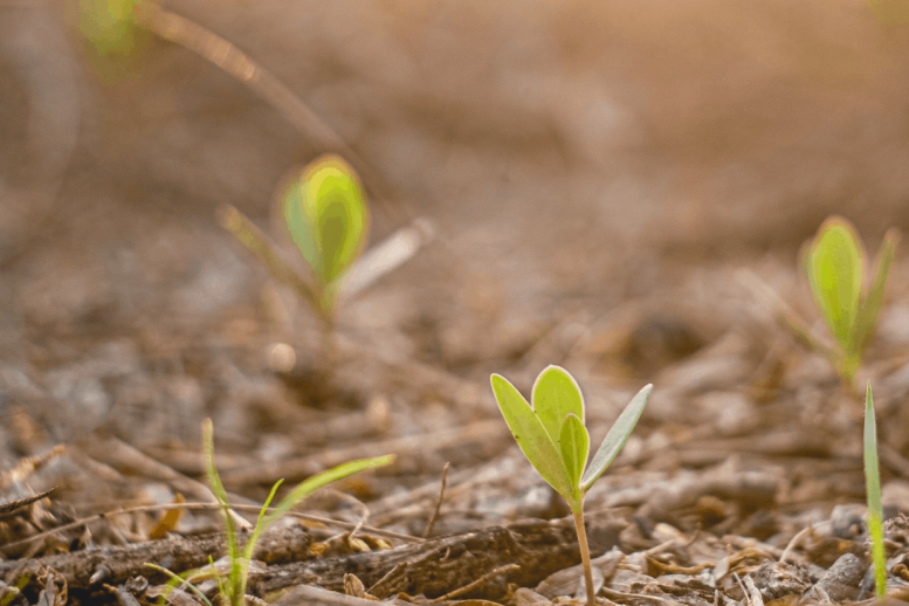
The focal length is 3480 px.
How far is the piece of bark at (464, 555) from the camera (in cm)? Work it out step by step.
Edges: (263, 593), (623, 530)
Actual size ≈ 7.9 cm
Apparent size = sqrt((623 - 263)^2 + (593 - 530)^2) = 365 px
Depth = focal length * actual size / apparent size = 3480 * 7.9 / 365 = 75.3 cm
